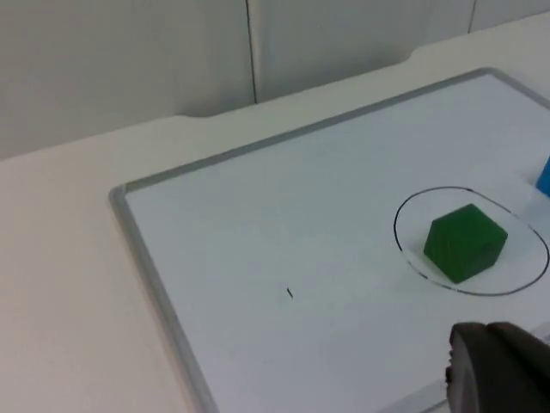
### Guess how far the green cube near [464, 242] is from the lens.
48.5 cm

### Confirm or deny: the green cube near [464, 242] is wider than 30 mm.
yes

